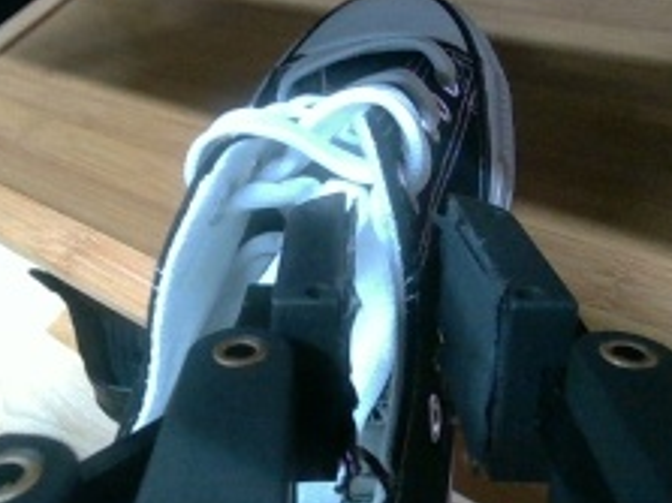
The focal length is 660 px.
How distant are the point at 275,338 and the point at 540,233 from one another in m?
0.138

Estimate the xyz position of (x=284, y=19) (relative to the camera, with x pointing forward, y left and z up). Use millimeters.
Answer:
(304, 24, 110)

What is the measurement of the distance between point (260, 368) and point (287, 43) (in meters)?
0.246

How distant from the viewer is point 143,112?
0.930 ft

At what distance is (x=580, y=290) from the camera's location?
17.9cm

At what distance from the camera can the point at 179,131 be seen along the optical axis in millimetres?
269

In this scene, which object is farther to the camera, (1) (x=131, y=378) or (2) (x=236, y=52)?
(1) (x=131, y=378)

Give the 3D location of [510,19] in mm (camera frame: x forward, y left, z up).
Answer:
(262, -71, 94)

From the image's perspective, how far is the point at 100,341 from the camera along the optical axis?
1.124 ft

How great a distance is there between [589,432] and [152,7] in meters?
0.337

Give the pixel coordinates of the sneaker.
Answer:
(372, 149)

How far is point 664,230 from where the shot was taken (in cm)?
18.5

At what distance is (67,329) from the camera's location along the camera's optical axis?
456 mm

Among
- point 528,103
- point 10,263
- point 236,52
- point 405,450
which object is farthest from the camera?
point 10,263

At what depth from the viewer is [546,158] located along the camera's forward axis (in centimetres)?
21.2

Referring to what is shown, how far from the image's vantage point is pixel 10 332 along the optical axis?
0.481 metres

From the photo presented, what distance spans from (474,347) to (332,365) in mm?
19

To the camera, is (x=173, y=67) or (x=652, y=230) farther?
(x=173, y=67)
